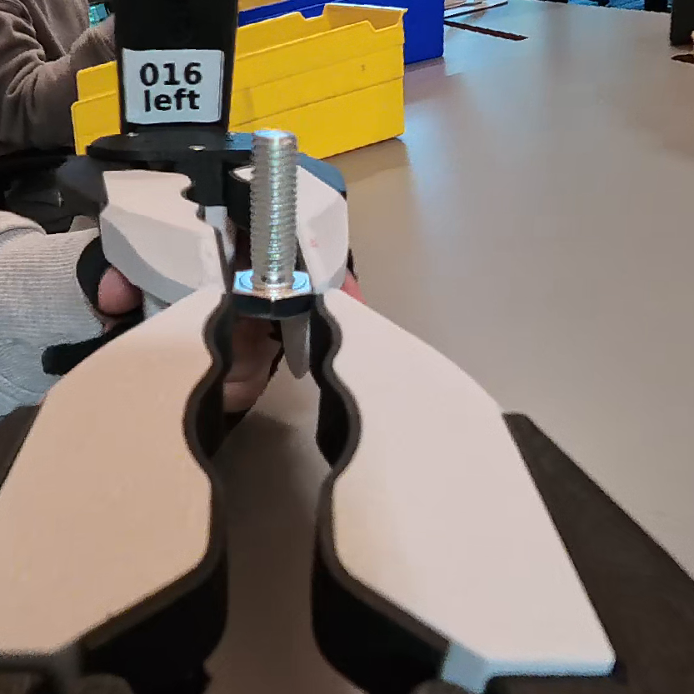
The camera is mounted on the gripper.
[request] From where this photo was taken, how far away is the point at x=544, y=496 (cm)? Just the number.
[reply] 8.6
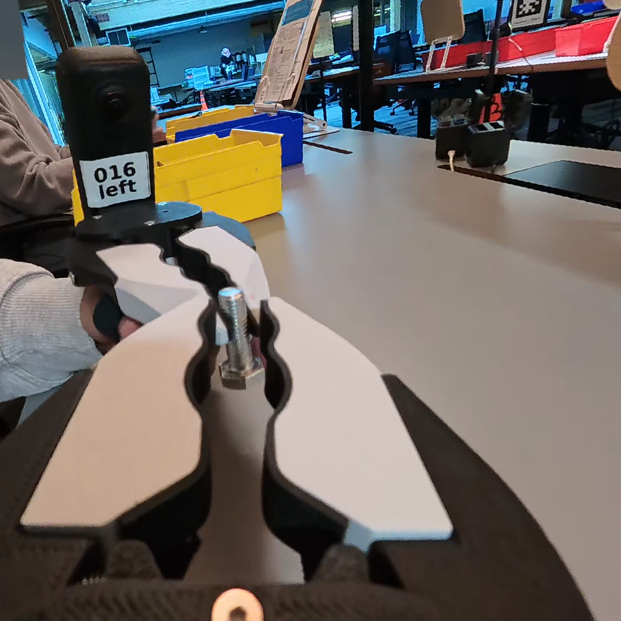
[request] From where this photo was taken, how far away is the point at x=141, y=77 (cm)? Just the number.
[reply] 20.7
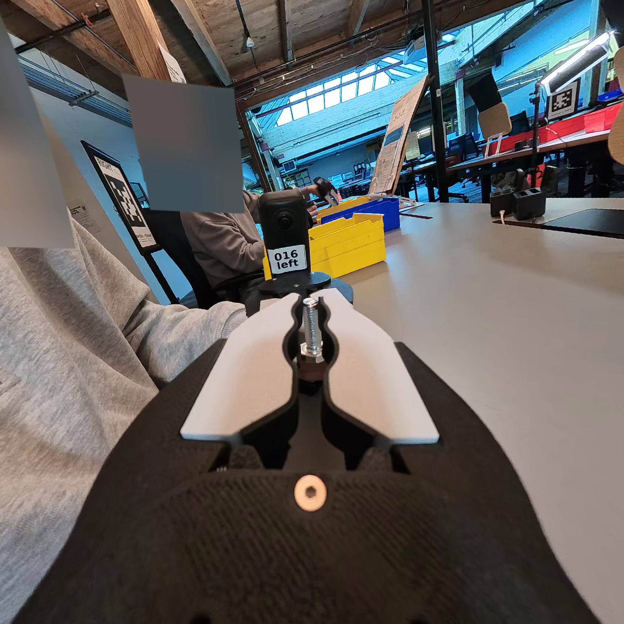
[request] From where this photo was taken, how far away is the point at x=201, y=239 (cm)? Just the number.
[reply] 103.5
